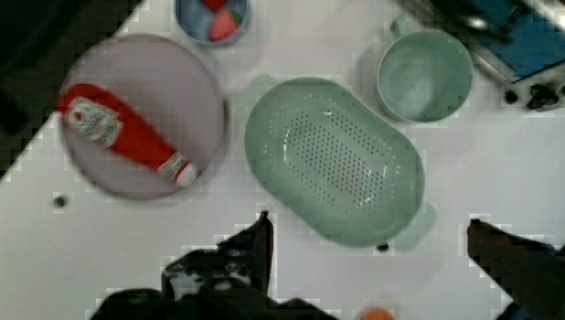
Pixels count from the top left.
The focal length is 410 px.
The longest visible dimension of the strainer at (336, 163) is 26 centimeters.
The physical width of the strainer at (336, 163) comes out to 17 centimeters.
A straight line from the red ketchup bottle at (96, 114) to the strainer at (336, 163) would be 31 centimeters long.
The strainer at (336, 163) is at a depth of 55 centimeters.
